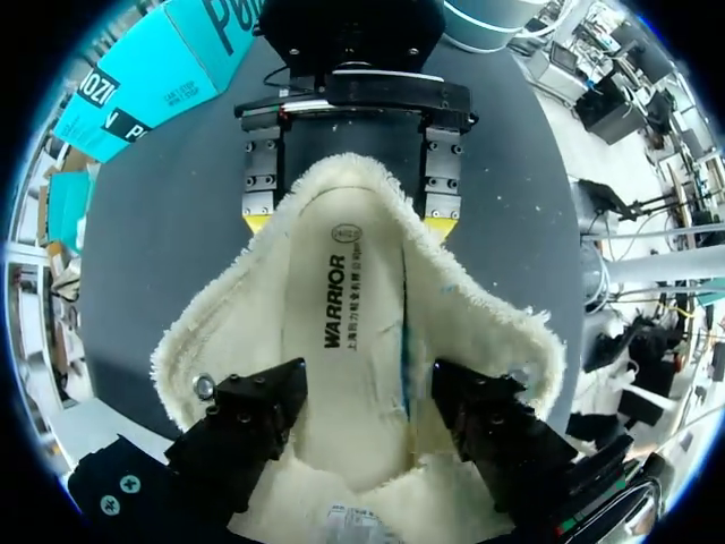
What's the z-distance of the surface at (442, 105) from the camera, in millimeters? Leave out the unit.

96

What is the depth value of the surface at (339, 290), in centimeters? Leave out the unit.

12.2

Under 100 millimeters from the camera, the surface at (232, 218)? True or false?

False

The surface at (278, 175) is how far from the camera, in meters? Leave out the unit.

0.119

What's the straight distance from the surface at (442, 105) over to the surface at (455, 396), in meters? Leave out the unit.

0.133

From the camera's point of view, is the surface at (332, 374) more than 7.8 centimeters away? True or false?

True

